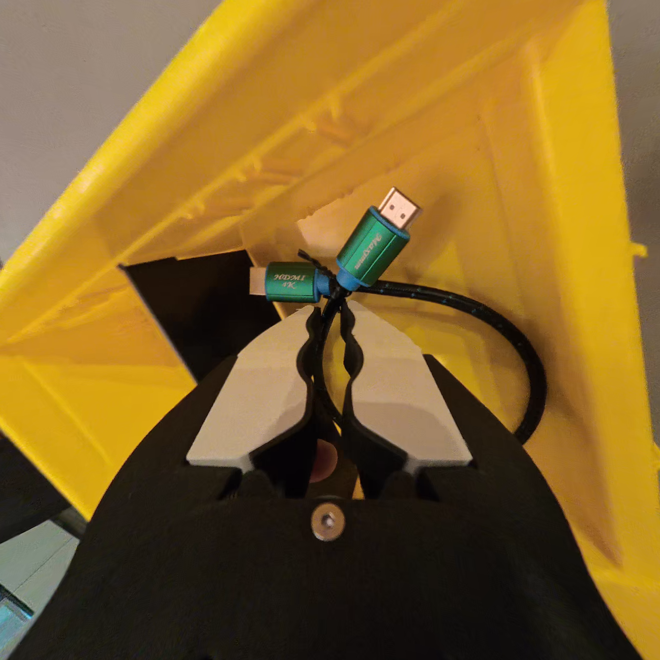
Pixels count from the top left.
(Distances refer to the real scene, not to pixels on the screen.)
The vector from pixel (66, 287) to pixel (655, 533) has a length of two hundred thirty-eight millimetres.
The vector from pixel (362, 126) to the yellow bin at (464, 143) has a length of sixty-one millimetres.
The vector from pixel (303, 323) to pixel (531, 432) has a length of one hundred twenty-nine millimetres.
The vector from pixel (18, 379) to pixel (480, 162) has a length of two hundred seventy-three millimetres.
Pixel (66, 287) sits one hundred seven millimetres from the camera.
